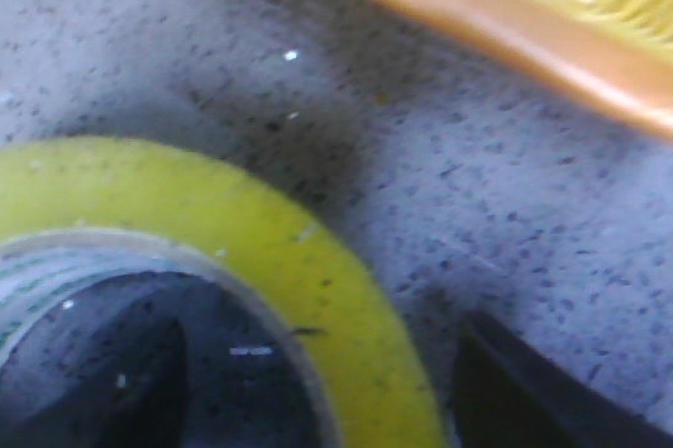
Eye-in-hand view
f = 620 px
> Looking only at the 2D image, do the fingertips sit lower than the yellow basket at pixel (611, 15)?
yes
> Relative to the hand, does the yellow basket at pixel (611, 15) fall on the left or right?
right
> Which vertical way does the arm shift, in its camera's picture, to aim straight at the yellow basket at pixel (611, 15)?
up
